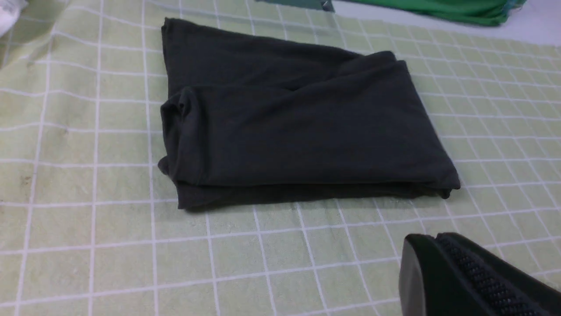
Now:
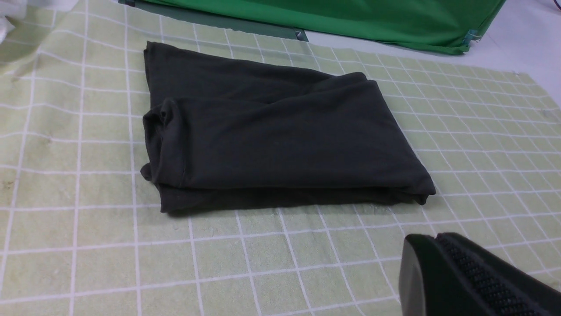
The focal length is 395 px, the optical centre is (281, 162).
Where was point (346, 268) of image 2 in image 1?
[364, 266]
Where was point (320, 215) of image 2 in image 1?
[339, 209]
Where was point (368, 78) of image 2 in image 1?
[397, 56]
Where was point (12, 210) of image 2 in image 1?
[31, 207]
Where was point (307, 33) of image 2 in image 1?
[333, 3]
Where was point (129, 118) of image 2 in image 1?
[147, 104]
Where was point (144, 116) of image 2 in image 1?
[162, 107]
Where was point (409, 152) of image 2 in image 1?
[435, 143]
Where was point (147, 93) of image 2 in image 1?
[165, 76]
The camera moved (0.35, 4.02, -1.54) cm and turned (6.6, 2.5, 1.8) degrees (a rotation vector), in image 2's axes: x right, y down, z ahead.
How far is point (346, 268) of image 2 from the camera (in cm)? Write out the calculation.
Match in image 1: (364, 266)
Lens distortion: small
Without the rotation = (364, 266) rotated by (-6.6, -2.5, -1.8) degrees = (353, 313)
Parallax in y = 313 - 268 = 45 px
Pixels from centre = 313 - 162 = 151 px
Depth = (focal length × move down - pixels from centre × move ahead) / parallax = (395 × 4.02 - 151 × (-1.54)) / 45 = (1587.9 - (-232.54)) / 45 = 1820.44 / 45 = 40.5 cm
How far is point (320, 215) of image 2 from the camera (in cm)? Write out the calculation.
Match in image 1: (339, 209)
Lens distortion: small
Without the rotation = (339, 209) rotated by (-6.6, -2.5, -1.8) degrees = (325, 254)
Parallax in y = 254 - 215 = 39 px
Pixels from centre = 254 - 162 = 92 px
Depth = (focal length × move down - pixels from centre × move ahead) / parallax = (395 × 4.02 - 92 × (-1.54)) / 39 = (1587.9 - (-141.68)) / 39 = 1729.58 / 39 = 44.3 cm
